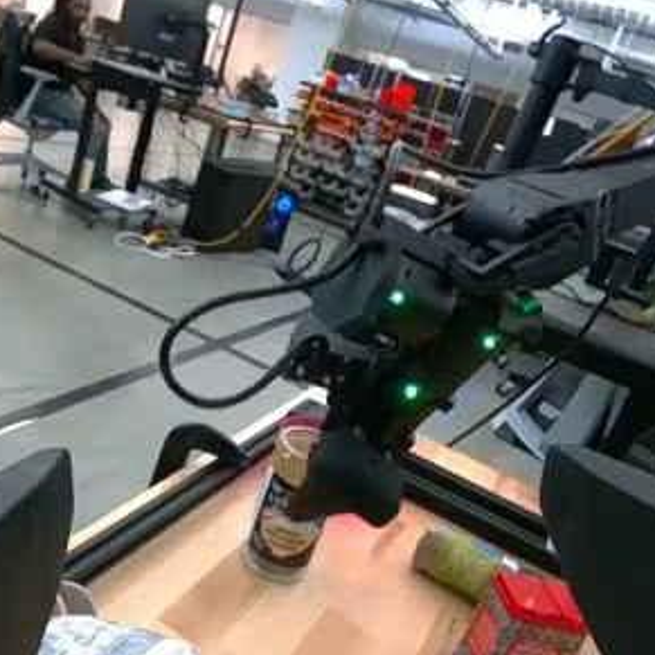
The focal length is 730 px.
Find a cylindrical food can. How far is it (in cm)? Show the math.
Position in the image: (277, 541)
Opposite edges: (271, 580), (316, 420)
Size in the image = sqrt((316 - 271)**2 + (580 - 420)**2) = 166 px
Actual size ~ 13.0 cm
Distance = focal length * actual size / size in the image = 730 * 13.0 / 166 = 57.2 cm
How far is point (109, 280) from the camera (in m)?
3.622
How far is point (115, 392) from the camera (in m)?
2.582
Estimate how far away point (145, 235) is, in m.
4.491
